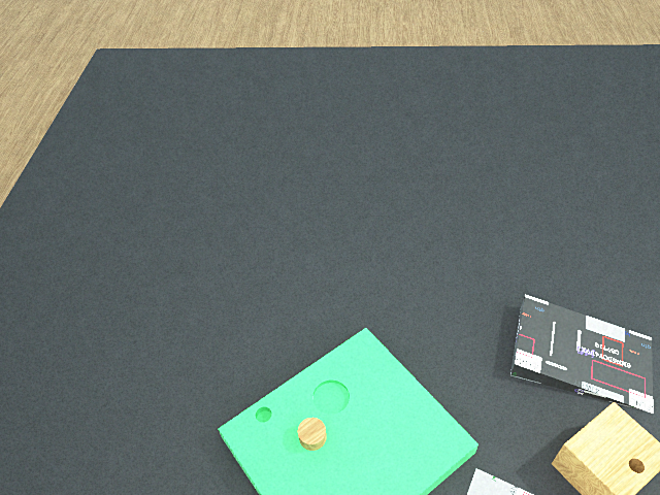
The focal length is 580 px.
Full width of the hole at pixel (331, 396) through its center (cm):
3.3
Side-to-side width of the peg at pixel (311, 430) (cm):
2.3
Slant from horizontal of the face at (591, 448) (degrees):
0
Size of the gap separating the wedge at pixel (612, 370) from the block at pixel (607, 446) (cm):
2.3
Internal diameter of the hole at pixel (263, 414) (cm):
1.4
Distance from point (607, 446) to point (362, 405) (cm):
19.5
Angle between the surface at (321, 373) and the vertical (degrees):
90
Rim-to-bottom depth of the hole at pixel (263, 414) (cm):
0.8
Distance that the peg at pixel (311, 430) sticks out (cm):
1.3
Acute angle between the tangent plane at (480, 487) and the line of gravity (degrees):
90
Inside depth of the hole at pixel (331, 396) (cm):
0.5
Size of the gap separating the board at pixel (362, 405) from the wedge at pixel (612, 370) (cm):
7.8
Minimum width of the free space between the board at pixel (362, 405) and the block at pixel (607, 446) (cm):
6.2
